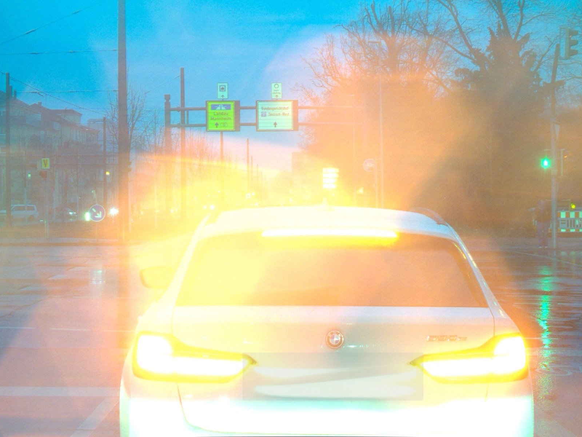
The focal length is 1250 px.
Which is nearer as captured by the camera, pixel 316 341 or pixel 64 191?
pixel 316 341

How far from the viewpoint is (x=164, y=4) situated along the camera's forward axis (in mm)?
68245

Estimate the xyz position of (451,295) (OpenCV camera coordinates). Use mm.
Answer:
(629, 300, 4865)

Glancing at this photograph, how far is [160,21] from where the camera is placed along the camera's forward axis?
68426mm

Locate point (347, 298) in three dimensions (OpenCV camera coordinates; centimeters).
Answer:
(22, 31, 488)

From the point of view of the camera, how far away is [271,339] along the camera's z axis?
4.83 m

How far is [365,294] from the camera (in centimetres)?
487

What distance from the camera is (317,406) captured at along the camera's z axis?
4887 millimetres

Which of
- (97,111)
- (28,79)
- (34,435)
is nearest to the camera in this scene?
(34,435)

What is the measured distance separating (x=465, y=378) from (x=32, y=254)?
133ft

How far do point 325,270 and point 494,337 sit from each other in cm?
71

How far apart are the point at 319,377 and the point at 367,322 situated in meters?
0.28

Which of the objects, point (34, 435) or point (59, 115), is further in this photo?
point (59, 115)

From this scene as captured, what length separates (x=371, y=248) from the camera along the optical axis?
4.91m

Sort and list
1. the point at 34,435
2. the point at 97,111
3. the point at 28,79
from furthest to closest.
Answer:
the point at 28,79 → the point at 97,111 → the point at 34,435

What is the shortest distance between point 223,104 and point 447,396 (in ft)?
213

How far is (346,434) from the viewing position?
483 cm

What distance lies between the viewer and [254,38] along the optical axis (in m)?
68.9

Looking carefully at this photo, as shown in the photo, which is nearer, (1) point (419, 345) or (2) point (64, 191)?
(1) point (419, 345)

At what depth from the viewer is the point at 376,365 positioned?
4.86m

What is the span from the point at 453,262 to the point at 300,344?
676mm

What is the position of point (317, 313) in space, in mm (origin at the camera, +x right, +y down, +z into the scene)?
(103, 369, 4882)

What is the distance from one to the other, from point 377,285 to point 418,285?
163 millimetres
